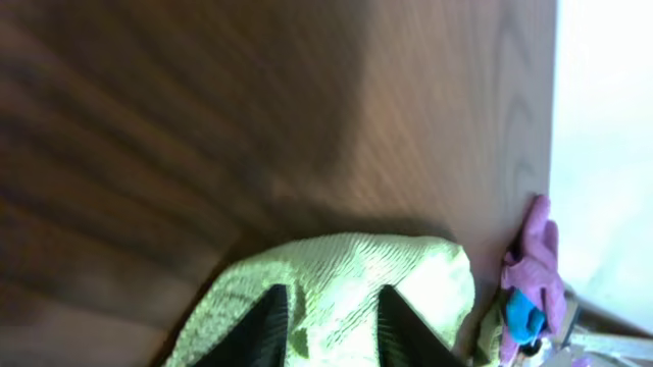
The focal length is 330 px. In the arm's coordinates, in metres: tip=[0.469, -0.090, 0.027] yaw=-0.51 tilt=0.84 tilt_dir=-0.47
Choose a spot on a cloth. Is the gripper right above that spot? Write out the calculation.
Cloth: pixel (334, 269)
Going straight down, the gripper lands at: (269, 262)
Error right in the image ~ 0.021 m
Error up in the image ~ -0.010 m
Image right, in the arm's axes = (cos(yaw), sin(yaw)) = (cos(-0.51), sin(-0.51)) = (0.873, -0.488)
Image up, in the arm's axes = (-sin(yaw), cos(yaw)) = (0.488, 0.873)
Move = error right * image right + error up * image up = 0.021 * (0.873, -0.488) + (-0.010) * (0.488, 0.873) = (0.013, -0.019) m
New position = tip + move = (0.469, -0.090) + (0.013, -0.019) = (0.482, -0.109) m
Distance to move = sqrt(0.013**2 + (-0.019)**2) = 0.023 m
Lined up (within 0.02 m)? 0.023 >= 0.02, so no
